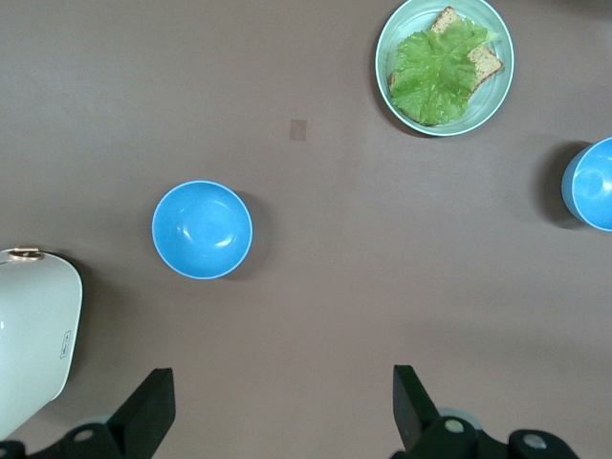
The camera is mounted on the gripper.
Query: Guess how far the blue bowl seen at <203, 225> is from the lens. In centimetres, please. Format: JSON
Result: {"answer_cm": 54.9}
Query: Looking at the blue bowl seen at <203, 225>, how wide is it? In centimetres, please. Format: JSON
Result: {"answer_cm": 13.4}
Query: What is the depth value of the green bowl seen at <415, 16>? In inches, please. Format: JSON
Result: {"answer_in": 20.5}
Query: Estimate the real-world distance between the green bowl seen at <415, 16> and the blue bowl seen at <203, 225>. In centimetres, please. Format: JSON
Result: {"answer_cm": 42.7}
